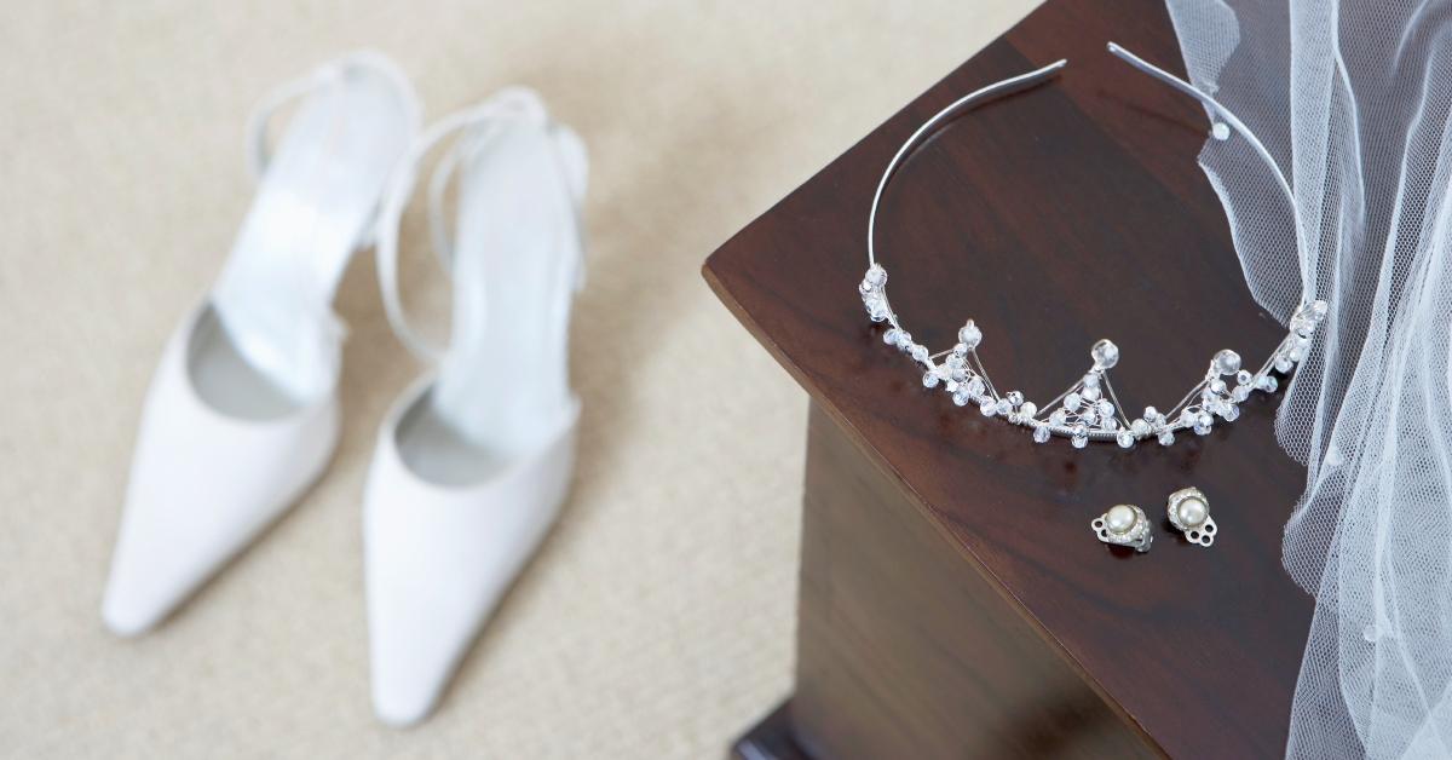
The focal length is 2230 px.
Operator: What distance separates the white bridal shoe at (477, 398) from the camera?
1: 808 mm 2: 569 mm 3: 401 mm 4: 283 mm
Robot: 1: 808 mm
